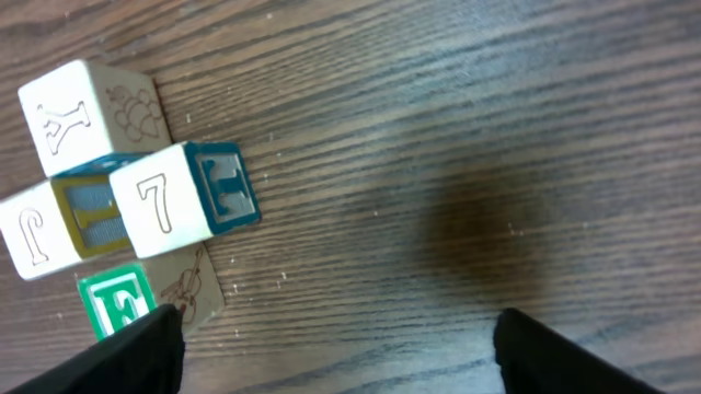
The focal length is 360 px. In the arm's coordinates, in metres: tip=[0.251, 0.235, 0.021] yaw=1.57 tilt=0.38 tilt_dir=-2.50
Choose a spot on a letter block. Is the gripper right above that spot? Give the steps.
Letter block: at (183, 190)
Spot straight below the gripper: (368, 283)
Offset right in the picture ~ -0.050 m
Offset up in the picture ~ 0.035 m
Picture right, in the arm's axes = (cos(yaw), sin(yaw)) = (cos(1.57), sin(1.57)) = (0.001, 1.000)
Picture up, in the arm's axes = (-sin(yaw), cos(yaw)) = (-1.000, 0.001)
Move = offset right * picture right + offset up * picture up = -0.050 * (0.001, 1.000) + 0.035 * (-1.000, 0.001) = (-0.035, -0.050) m
New position = tip + move = (0.251, 0.235) + (-0.035, -0.050) = (0.216, 0.185) m
Length of the move = sqrt((-0.035)**2 + (-0.050)**2) = 0.061 m
Lined up (within 0.02 m)? 0.061 >= 0.02, so no
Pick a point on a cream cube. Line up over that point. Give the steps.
Cream cube: at (91, 105)
Spot straight below the gripper: (368, 283)
Offset right in the picture ~ -0.083 m
Offset up in the picture ~ 0.061 m
Picture right, in the arm's axes = (cos(yaw), sin(yaw)) = (cos(1.57), sin(1.57)) = (0.001, 1.000)
Picture up, in the arm's axes = (-sin(yaw), cos(yaw)) = (-1.000, 0.001)
Move = offset right * picture right + offset up * picture up = -0.083 * (0.001, 1.000) + 0.061 * (-1.000, 0.001) = (-0.061, -0.083) m
New position = tip + move = (0.251, 0.235) + (-0.061, -0.083) = (0.190, 0.152) m
Length of the move = sqrt((-0.061)**2 + (-0.083)**2) = 0.103 m
Lined up before the move (within 0.02 m)? 0.103 >= 0.02, so no
